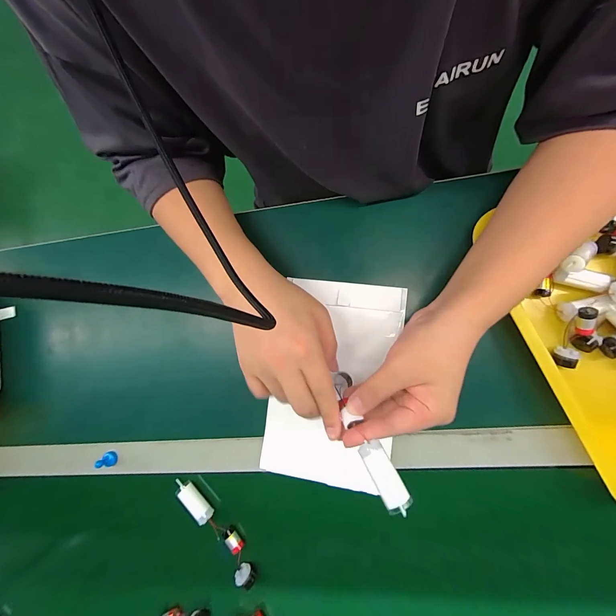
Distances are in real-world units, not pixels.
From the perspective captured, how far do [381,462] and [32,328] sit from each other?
0.52 metres

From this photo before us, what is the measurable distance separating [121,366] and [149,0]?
39.6cm

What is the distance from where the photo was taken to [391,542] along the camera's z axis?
1.420ft

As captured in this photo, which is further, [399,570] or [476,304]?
[399,570]

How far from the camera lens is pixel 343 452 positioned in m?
0.34

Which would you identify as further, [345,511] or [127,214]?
[127,214]

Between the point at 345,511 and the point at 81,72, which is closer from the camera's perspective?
the point at 81,72

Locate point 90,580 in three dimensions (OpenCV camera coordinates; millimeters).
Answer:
(-357, 447, 485)

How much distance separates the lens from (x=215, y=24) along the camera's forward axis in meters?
0.20

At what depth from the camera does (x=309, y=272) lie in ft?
1.29

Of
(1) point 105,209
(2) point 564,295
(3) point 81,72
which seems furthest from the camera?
(1) point 105,209

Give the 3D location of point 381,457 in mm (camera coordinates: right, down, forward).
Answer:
(59, 122, 240)

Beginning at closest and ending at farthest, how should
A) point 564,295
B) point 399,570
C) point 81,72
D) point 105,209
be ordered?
point 81,72
point 564,295
point 399,570
point 105,209

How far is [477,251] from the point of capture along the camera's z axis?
0.923 ft

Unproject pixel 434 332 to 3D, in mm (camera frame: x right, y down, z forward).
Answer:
(105, 20, 246)

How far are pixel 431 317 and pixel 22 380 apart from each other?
0.58 m

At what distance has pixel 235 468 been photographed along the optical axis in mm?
367

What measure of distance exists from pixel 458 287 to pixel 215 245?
0.21 meters

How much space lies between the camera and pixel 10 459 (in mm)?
398

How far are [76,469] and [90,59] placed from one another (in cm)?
45.8

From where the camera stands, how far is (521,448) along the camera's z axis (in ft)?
1.06

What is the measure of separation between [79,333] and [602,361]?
65.8cm

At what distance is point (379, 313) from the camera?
359 millimetres
